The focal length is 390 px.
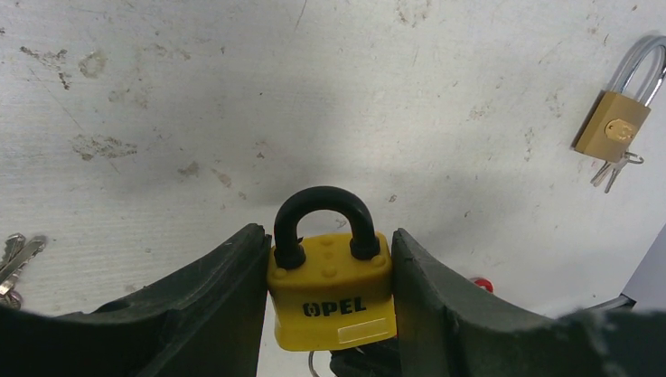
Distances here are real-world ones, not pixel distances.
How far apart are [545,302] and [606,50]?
0.289 metres

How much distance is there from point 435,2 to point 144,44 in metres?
0.136

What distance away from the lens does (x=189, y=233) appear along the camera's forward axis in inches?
7.58

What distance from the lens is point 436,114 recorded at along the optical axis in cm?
23.0

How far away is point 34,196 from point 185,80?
0.074m

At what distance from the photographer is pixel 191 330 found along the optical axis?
0.071m

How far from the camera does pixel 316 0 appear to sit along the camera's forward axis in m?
0.167

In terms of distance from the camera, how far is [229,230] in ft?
0.665

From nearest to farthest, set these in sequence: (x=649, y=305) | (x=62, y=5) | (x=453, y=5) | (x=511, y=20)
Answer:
(x=62, y=5), (x=453, y=5), (x=511, y=20), (x=649, y=305)

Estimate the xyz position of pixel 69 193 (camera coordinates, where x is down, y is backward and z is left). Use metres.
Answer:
(0.002, -0.159, 0.107)

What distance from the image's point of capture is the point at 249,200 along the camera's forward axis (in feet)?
0.654

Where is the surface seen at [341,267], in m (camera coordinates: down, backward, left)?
(0.026, -0.131, -0.003)

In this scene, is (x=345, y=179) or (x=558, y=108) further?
(x=558, y=108)

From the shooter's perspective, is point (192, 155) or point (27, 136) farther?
point (192, 155)

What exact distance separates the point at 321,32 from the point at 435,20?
65 millimetres

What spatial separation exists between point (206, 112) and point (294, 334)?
0.322ft

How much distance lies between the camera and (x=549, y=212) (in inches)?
13.76

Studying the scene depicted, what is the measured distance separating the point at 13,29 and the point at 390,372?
0.189 m

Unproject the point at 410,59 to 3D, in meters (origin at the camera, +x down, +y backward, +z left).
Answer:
(-0.068, -0.203, -0.041)

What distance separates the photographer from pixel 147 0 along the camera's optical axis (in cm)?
14.1

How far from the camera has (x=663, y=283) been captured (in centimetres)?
55.1

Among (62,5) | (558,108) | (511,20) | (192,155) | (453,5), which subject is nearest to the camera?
(62,5)

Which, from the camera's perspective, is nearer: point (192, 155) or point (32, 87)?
point (32, 87)
